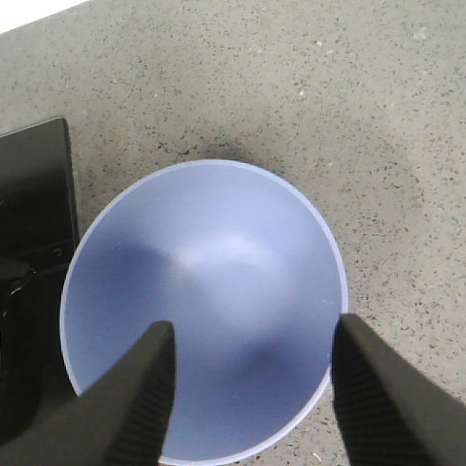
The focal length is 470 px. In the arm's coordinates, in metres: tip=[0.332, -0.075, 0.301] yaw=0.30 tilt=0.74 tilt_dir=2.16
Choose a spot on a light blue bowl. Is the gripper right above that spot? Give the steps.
Light blue bowl: at (211, 247)
Going straight down, the gripper lands at: (329, 371)
Error right in the image ≈ -0.074 m
Error up in the image ≈ 0.082 m
Image right, in the arm's axes = (cos(yaw), sin(yaw)) = (cos(0.30), sin(0.30)) = (0.955, 0.296)
Image up, in the arm's axes = (-sin(yaw), cos(yaw)) = (-0.296, 0.955)
Move = error right × image right + error up × image up = -0.074 × (0.955, 0.296) + 0.082 × (-0.296, 0.955) = (-0.095, 0.056) m
Goal = tip + move = (0.332, -0.075) + (-0.095, 0.056) = (0.237, -0.019) m
Distance to move = √((-0.095)² + 0.056²) = 0.110 m
Lined up (within 0.02 m)? 0.110 ≥ 0.02, so no
